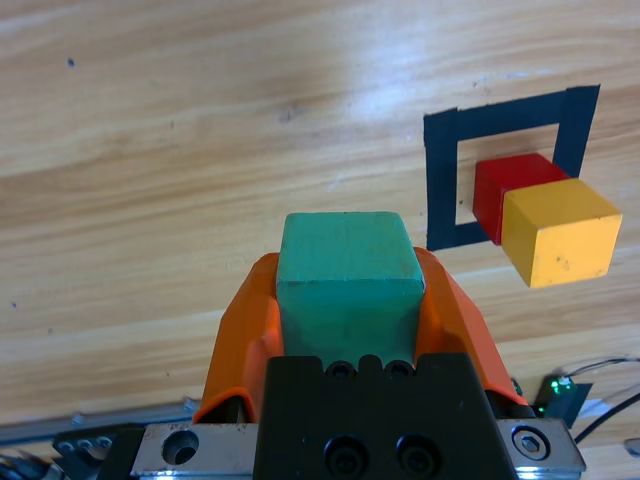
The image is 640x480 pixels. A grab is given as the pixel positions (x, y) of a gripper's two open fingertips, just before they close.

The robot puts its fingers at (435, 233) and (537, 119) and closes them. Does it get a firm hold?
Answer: No

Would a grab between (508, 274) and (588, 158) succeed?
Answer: Yes

